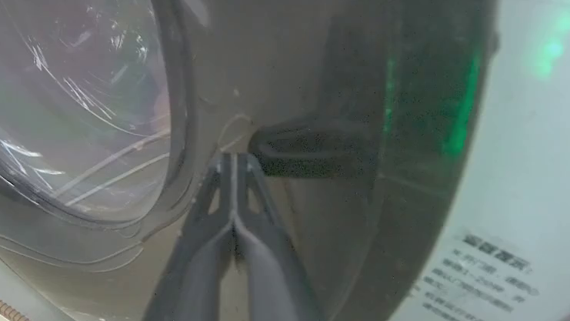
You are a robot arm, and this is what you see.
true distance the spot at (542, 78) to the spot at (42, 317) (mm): 623
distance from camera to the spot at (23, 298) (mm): 512
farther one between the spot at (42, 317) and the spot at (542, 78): spot at (42, 317)
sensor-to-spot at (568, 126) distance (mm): 107
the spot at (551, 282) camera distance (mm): 136
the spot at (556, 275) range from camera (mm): 133
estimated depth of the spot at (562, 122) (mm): 107
